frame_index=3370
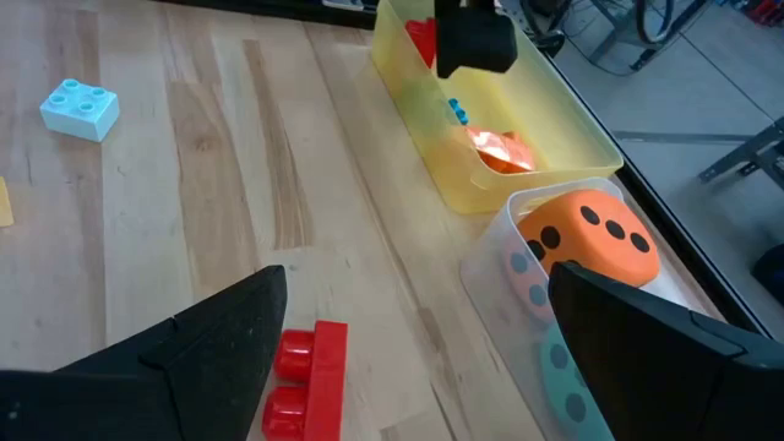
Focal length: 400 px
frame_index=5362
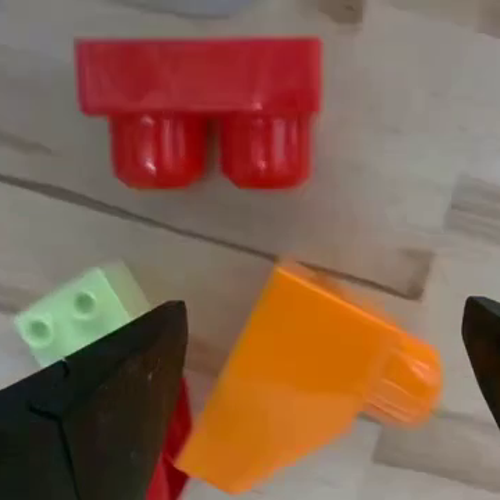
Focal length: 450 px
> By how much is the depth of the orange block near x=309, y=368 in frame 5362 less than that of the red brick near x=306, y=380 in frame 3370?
9.8 centimetres
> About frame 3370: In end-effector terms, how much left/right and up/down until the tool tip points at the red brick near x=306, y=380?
Left 5.7 centimetres and down 10.4 centimetres
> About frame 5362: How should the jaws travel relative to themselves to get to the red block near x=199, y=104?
Left 3.5 centimetres, up 4.9 centimetres and forward 2.5 centimetres
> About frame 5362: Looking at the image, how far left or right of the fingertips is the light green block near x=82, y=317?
Left 7.2 centimetres
